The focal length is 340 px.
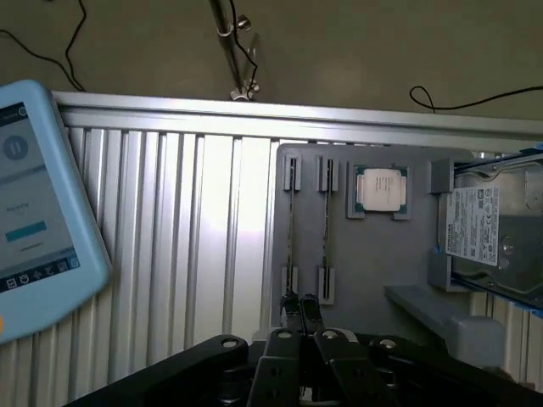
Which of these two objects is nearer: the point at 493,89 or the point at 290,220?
the point at 290,220

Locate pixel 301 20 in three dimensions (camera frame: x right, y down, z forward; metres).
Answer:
(0.111, -0.674, 1.197)

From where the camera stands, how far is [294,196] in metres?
0.340

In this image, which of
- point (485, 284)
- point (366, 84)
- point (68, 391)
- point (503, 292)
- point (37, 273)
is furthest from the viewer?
point (366, 84)

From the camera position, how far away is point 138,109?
35.1 cm

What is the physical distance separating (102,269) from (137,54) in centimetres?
113.2

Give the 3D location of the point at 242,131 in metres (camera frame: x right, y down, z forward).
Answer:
(-0.030, -0.080, 0.351)

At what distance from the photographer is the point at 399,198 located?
0.330 metres

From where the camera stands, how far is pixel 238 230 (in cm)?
35.1

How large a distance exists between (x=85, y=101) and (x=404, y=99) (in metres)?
1.118

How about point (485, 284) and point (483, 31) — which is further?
point (483, 31)

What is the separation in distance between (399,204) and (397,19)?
1.157 m

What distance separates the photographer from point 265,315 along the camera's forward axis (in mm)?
353

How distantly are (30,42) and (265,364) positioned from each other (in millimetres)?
1559

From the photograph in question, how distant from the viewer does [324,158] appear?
322 mm

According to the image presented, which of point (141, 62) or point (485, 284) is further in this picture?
point (141, 62)

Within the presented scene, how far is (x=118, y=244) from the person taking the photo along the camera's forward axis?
1.149ft

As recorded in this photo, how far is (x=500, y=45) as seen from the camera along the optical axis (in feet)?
3.950

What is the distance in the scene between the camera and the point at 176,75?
1205 millimetres

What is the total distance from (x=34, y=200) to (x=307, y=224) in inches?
10.30

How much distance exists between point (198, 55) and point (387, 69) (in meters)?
0.687

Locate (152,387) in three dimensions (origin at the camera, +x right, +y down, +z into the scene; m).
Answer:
(-0.028, 0.043, 0.078)

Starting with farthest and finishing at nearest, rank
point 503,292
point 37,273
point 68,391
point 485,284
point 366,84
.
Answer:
1. point 366,84
2. point 68,391
3. point 37,273
4. point 485,284
5. point 503,292
